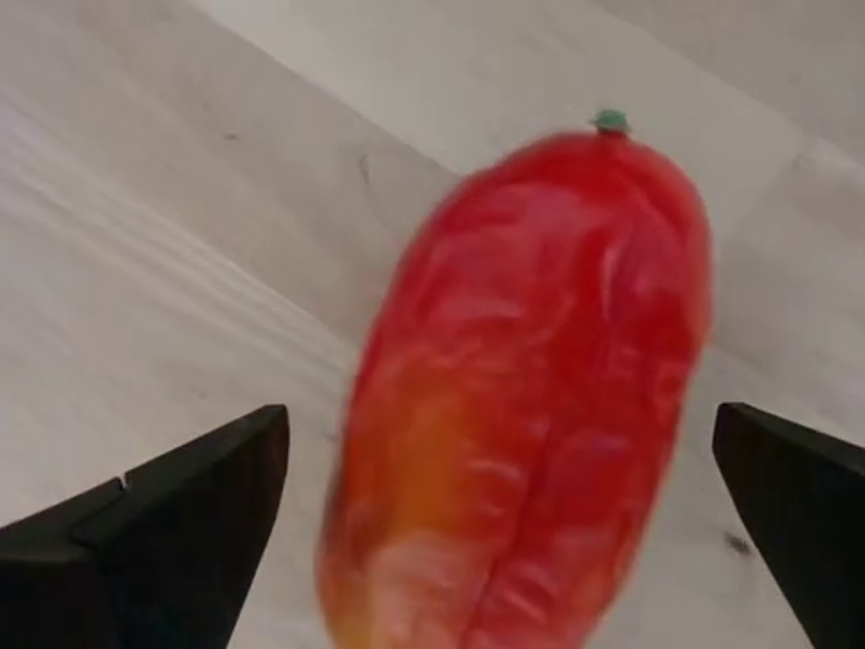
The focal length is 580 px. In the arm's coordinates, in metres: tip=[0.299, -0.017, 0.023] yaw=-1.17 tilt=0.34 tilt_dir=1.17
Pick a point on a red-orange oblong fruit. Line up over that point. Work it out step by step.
Red-orange oblong fruit: pixel (523, 386)
Going straight down, the gripper lands at: (502, 426)
Gap right in the image ≈ 0.006 m
Gap up in the image ≈ 0.014 m
Image right, in the arm's axes = (cos(yaw), sin(yaw)) = (cos(-1.17), sin(-1.17)) = (0.390, -0.921)
Image up, in the arm's axes = (-sin(yaw), cos(yaw)) = (0.921, 0.390)
Move = gap right × image right + gap up × image up = 0.006 × (0.390, -0.921) + 0.014 × (0.921, 0.390) = (0.015, 0.000) m
New position = tip + move = (0.299, -0.017) + (0.015, 0.000) = (0.314, -0.017) m
Distance to move = √(0.015² + 0.000²) = 0.015 m
Already lined up (within 0.02 m)? 0.015 < 0.02, so yes
